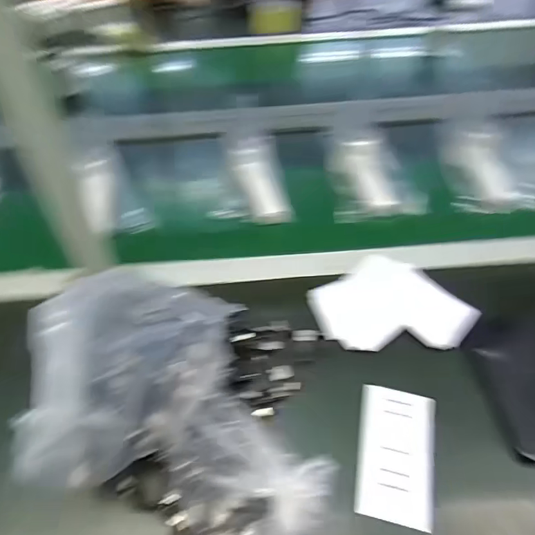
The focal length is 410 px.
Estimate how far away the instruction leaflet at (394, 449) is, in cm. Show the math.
Endpoints: (402, 390), (393, 522)
Actual size ≈ 12.3 cm
Apparent size = sqrt((402 - 393)^2 + (522 - 390)^2) = 132 px
Distance = focal length * actual size / apparent size = 410 * 12.3 / 132 = 38.2 cm
